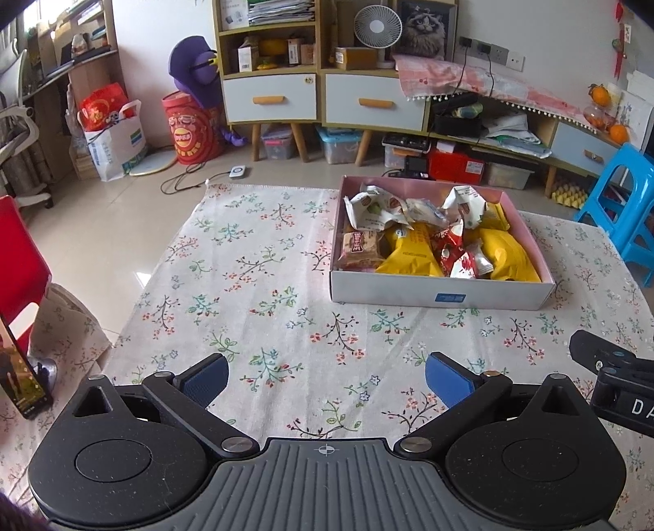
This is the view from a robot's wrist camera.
**Question:** How far is the brown cake pack located at <362, 243> from me, looking through this camera?
**Answer:** 0.309 metres.

**Question:** Which one's nearer, pixel <439, 165> or the shallow white box located at <442, 292>?
**Answer:** The shallow white box located at <442, 292>.

**Question:** Estimate how far from the lens the floral tablecloth located at <254, 286> is.
**Answer:** 0.341 metres.

**Question:** I need to know which of pixel <532, 204> and pixel <364, 64> is farther from the camera.
**Answer:** Pixel <532, 204>.

**Question:** I want to know how far pixel <462, 454> is from the camera.
**Answer:** 0.053 metres.

